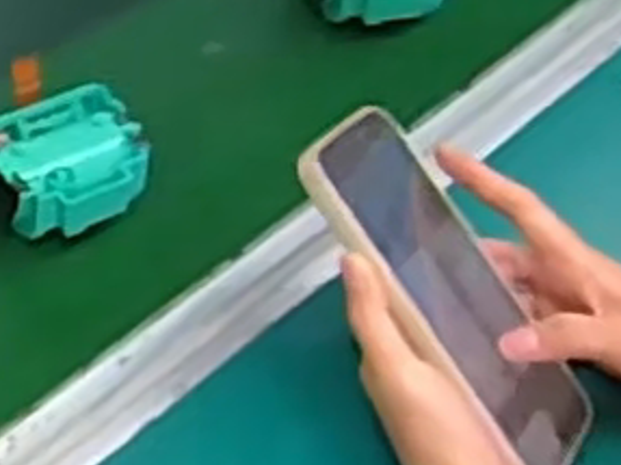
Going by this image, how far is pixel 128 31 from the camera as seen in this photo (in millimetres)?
837

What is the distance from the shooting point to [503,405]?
1.987ft

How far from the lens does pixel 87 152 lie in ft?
2.24

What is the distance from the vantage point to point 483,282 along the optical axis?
634 mm

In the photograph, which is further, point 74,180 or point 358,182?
point 74,180

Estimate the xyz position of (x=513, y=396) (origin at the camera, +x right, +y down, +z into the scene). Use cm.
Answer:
(8.3, 6.7, 61.3)

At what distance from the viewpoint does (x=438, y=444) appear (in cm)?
55.6

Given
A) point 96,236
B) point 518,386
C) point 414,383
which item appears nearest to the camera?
point 414,383

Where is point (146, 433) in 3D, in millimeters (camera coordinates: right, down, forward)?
(-69, 84, 607)

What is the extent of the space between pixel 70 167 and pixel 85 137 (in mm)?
20

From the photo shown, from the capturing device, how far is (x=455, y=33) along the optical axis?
85.6 centimetres

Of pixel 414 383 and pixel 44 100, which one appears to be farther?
pixel 44 100

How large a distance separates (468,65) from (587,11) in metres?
0.10

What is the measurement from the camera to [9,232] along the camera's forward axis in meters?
0.69

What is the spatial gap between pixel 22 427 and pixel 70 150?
0.15 metres

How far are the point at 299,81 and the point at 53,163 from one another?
178mm

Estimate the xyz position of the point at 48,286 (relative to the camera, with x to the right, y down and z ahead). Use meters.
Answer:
(-0.125, 0.026, 0.686)

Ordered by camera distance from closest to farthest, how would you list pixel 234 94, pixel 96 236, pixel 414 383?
pixel 414 383
pixel 96 236
pixel 234 94

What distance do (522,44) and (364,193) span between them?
10.80 inches

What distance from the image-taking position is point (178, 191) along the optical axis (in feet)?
2.25

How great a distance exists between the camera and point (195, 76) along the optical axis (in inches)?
30.50

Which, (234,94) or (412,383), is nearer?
(412,383)

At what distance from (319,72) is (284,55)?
28 millimetres
